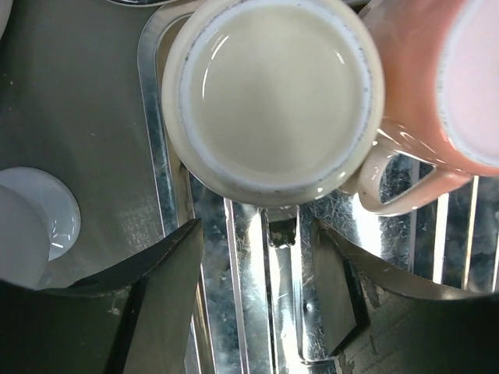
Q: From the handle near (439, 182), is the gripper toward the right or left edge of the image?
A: left
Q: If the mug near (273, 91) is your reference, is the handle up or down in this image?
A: down
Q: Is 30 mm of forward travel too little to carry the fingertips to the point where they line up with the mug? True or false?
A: false
